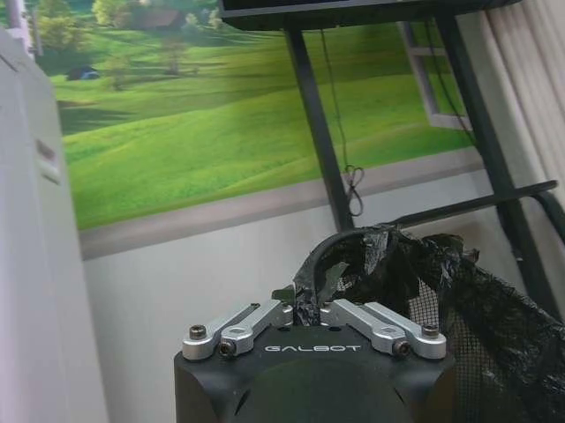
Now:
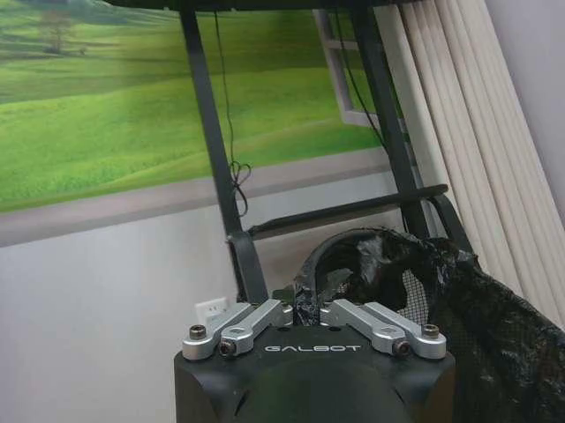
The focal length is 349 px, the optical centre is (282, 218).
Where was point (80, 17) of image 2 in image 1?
[192, 41]
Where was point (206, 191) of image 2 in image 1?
[309, 194]
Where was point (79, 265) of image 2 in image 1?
[202, 264]
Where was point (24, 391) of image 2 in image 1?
[163, 377]
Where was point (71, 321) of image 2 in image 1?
[198, 314]
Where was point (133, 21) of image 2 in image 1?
[237, 41]
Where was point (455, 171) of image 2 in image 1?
[553, 168]
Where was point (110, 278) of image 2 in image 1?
[230, 275]
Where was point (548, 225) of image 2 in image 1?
out of view
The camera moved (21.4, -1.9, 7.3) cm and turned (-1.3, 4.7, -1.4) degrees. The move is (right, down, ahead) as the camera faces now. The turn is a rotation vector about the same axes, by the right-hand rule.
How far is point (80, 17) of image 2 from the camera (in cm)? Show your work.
Same point in image 1: (192, 41)
Lens distortion: small
With the camera's turn undone = (192, 41) rotated by (1.3, -4.7, 1.4) degrees = (164, 24)
Disparity in x = 164 - 80 = 84 px
Pixels from centre = 164 - 282 = -118 px
Depth = (focal length * move right - pixels from centre * move ahead) / disparity = (349 * 21.4 - (-118) * 7.3) / 84 = (7468.6 - (-861.4)) / 84 = 8330 / 84 = 99.2 cm
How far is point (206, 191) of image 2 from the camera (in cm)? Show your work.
Same point in image 1: (309, 194)
Lens distortion: small
With the camera's turn undone = (309, 194) rotated by (1.3, -4.7, 1.4) degrees = (281, 186)
Disparity in x = 281 - 206 = 75 px
Pixels from centre = 281 - 282 = -1 px
Depth = (focal length * move right - pixels from centre * move ahead) / disparity = (349 * 21.4 - (-1) * 7.3) / 75 = (7468.6 - (-7.3)) / 75 = 7475.9 / 75 = 99.7 cm
